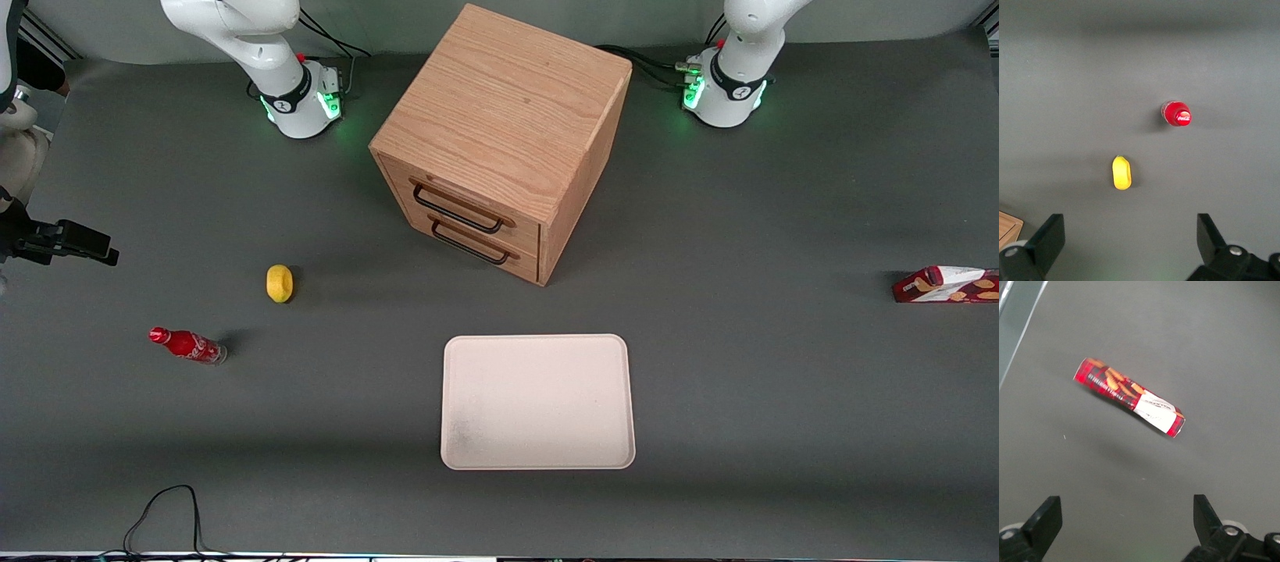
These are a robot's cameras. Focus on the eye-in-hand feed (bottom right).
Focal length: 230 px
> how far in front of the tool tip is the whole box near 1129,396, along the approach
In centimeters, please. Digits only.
25.9
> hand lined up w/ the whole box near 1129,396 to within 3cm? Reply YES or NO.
NO.
